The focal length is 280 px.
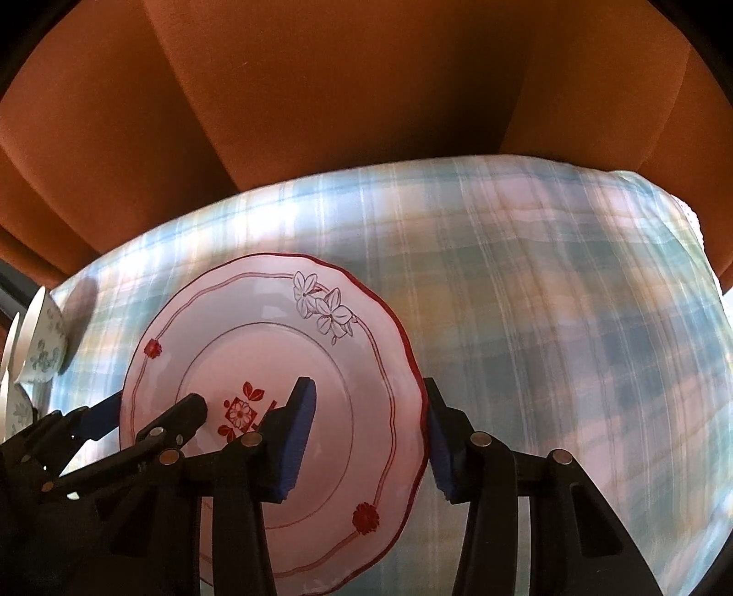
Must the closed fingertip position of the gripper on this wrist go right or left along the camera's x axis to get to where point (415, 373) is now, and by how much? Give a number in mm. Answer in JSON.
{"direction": "right", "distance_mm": 18}

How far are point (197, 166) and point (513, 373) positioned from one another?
0.28 m

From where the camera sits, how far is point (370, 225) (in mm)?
187

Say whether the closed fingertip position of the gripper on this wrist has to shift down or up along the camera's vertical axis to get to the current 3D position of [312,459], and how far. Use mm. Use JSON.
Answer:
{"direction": "down", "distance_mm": 30}

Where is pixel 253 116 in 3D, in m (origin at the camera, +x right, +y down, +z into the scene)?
(-0.078, -0.139, 0.151)

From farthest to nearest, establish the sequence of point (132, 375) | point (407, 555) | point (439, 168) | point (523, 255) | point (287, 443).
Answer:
point (439, 168)
point (523, 255)
point (132, 375)
point (407, 555)
point (287, 443)

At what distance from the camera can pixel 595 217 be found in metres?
0.16

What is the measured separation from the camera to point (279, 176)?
0.679 feet

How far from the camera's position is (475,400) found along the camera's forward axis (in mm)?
127

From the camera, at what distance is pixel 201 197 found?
227 mm

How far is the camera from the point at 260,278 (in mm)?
142

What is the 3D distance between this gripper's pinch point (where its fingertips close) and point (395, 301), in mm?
56

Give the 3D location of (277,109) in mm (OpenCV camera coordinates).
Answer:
(-60, -142, 151)

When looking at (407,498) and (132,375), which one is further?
(132,375)

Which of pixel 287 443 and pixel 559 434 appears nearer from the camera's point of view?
pixel 287 443

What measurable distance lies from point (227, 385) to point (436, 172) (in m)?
0.20

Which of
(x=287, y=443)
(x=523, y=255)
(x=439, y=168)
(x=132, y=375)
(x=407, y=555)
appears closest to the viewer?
(x=287, y=443)

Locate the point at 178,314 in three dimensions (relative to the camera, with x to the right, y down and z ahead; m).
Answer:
(-0.109, 0.000, 0.140)

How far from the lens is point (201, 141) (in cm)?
17.1

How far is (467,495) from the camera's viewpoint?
0.199 feet

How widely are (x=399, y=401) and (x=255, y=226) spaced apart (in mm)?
174

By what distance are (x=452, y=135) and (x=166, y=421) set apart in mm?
270

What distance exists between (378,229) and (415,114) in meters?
0.10

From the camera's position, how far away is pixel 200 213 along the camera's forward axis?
8.52 inches

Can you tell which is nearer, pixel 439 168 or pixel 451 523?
pixel 451 523

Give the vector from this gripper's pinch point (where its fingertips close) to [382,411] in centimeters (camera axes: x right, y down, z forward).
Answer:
(0.6, 0.0, -2.8)

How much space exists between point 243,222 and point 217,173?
0.06m
